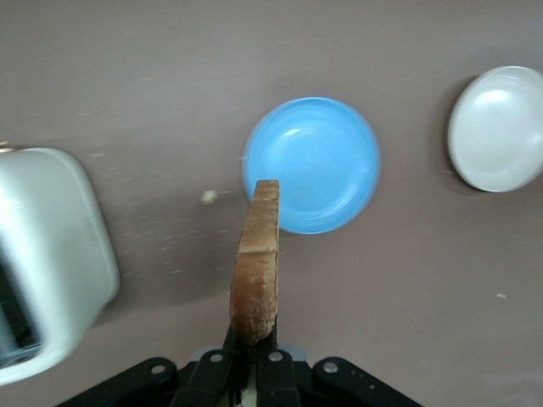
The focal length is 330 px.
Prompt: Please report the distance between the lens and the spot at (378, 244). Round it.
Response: 55 centimetres

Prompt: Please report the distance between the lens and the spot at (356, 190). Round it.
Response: 51 centimetres

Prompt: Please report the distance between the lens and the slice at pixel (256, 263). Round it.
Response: 15 centimetres

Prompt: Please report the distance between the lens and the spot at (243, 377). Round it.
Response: 13 centimetres

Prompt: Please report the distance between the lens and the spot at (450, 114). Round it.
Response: 53 centimetres

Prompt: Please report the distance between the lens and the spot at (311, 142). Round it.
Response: 49 centimetres

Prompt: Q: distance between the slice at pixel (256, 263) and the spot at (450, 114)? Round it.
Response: 51 centimetres

